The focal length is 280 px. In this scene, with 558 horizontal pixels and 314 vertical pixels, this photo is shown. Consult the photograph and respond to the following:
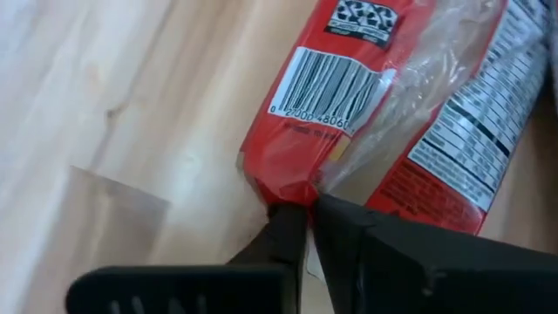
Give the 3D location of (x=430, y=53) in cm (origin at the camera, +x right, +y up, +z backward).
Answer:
(5.8, 4.2, -11.0)

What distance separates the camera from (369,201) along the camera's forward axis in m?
0.11

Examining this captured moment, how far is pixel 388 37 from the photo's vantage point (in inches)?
4.27

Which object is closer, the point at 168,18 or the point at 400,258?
the point at 400,258

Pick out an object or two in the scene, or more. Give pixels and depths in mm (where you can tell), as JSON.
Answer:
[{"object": "barcode", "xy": [330, 92], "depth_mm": 106}, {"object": "clear-wrapped bag", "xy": [453, 131]}]

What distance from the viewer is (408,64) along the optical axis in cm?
10.9

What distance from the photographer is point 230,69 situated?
114 millimetres

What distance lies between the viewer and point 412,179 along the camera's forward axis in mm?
107

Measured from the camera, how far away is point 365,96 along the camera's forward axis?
106mm

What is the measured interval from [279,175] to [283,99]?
1.14 inches

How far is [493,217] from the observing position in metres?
0.12

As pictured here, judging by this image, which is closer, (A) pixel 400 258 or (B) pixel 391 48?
(A) pixel 400 258

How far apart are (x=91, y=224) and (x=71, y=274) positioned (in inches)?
0.81

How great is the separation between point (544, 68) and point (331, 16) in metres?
0.10

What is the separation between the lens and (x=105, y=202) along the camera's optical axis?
0.347 ft

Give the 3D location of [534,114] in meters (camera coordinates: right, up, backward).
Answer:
(0.116, 0.021, -0.128)

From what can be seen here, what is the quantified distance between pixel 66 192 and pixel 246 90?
7.9 centimetres
